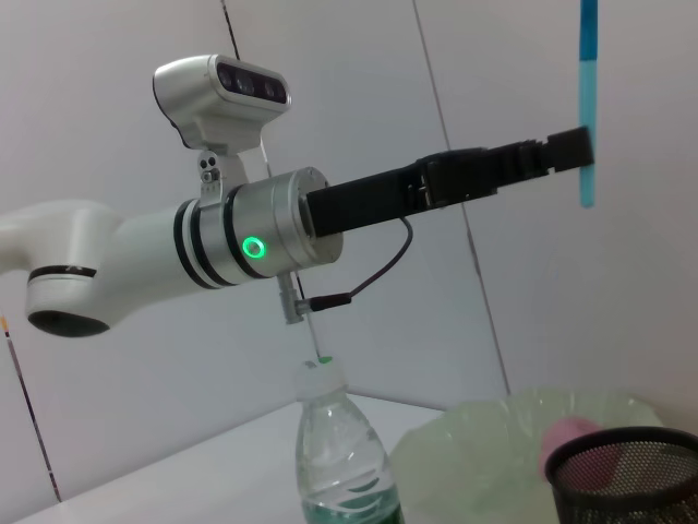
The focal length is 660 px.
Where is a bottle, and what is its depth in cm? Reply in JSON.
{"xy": [339, 460], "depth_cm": 39.9}
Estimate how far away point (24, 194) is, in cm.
84.3
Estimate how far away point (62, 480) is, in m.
0.862
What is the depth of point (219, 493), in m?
0.738
